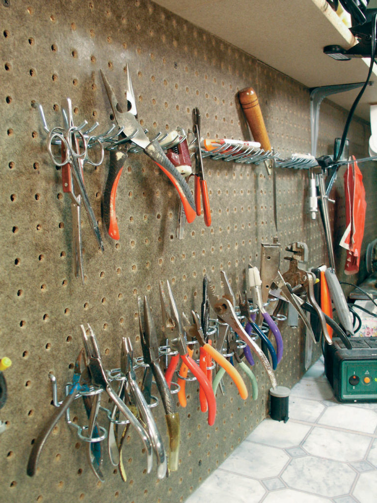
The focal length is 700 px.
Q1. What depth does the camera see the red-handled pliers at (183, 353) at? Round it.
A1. Around 71 cm.

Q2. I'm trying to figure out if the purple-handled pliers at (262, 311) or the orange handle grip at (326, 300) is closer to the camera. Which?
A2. Looks like the purple-handled pliers.

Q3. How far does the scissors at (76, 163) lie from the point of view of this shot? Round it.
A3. Roughly 63 cm from the viewpoint.

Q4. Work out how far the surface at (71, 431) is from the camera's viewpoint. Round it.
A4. 67 cm.

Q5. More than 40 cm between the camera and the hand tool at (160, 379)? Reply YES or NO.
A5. YES

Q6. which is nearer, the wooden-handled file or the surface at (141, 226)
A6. The surface at (141, 226) sits closer.

